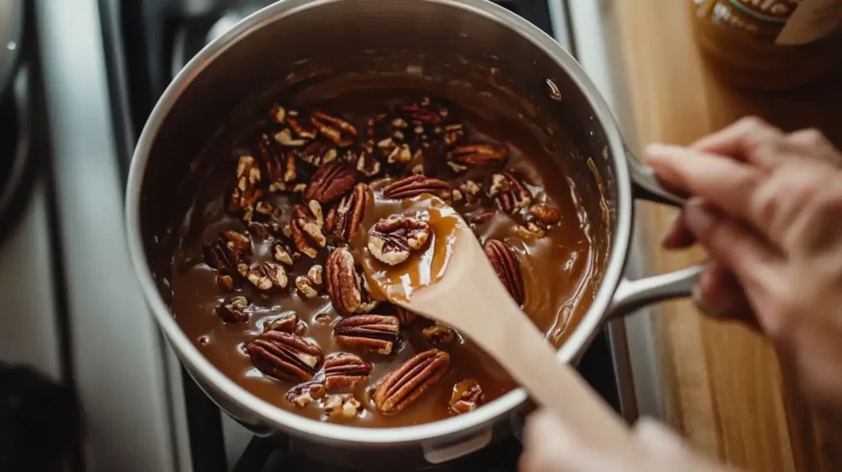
Question: Let me know the depth of the pecan half @ (284, 356).
Answer: 52.2 cm

Question: How far away does the wooden spoon sit from the point where this was shot?
Answer: 47.9 cm

Question: What's the z-distance of the spot at (647, 344) from the camera?
Answer: 55.0 cm

Question: Give me the range from the camera to the spot at (335, 377).
Answer: 52.3 cm

Question: the depth at the spot at (351, 309)?
Answer: 53.8 cm

